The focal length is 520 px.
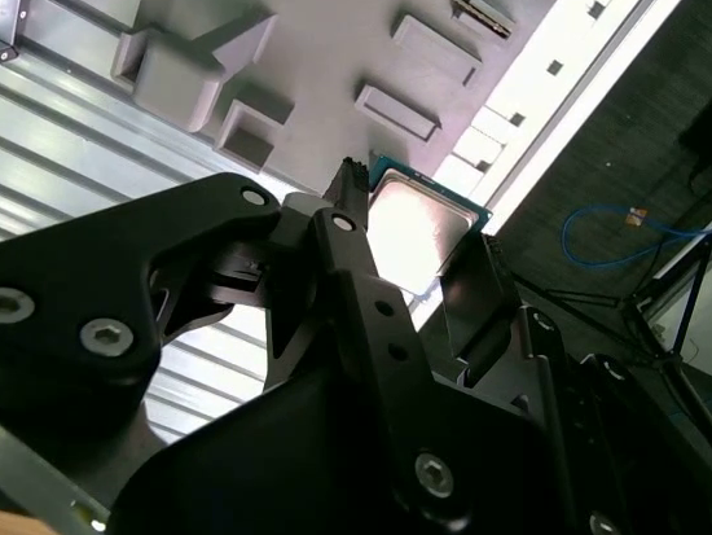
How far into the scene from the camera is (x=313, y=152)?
361 millimetres

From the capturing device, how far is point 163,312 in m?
0.093

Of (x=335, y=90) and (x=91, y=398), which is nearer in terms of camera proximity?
(x=91, y=398)

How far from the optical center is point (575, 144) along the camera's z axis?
3.971ft

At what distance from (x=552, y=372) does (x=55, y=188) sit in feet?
1.345

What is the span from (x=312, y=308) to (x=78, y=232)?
1.64 inches

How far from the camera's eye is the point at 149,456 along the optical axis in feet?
0.221

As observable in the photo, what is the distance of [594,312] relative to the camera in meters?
1.397

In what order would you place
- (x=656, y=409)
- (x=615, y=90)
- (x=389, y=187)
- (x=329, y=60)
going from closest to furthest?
(x=656, y=409)
(x=389, y=187)
(x=329, y=60)
(x=615, y=90)

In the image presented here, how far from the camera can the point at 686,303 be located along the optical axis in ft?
3.689

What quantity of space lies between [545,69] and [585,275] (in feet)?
3.986

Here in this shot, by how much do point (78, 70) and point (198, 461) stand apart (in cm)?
36.7

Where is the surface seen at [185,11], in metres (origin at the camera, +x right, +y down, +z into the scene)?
(-0.105, -0.159, 0.317)

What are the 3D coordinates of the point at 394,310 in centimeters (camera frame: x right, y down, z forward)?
(0.7, 0.8, 9.1)

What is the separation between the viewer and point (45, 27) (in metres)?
0.334

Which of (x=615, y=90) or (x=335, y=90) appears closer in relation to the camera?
(x=335, y=90)

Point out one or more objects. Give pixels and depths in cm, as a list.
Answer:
- cpu [420,224]: 14.9 cm

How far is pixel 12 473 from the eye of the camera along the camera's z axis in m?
0.064
